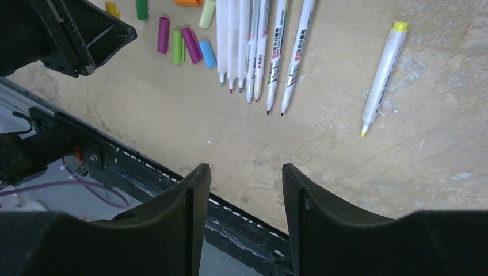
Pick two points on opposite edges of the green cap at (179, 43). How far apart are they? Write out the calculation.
True size ≈ 4.0 cm
Edge pixels: (179, 29), (179, 64)
Size in pixels = 64 - 29 = 35 px
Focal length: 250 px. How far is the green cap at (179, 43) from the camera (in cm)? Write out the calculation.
Distance = focal length × true size / size in pixels = 250 × 4.0 / 35 = 28.6 cm
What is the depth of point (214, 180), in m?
0.400
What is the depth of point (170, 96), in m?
0.356
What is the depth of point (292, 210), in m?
0.111
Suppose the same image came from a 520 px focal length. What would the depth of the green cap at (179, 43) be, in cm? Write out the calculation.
Distance = focal length × true size / size in pixels = 520 × 4.0 / 35 = 59.4 cm
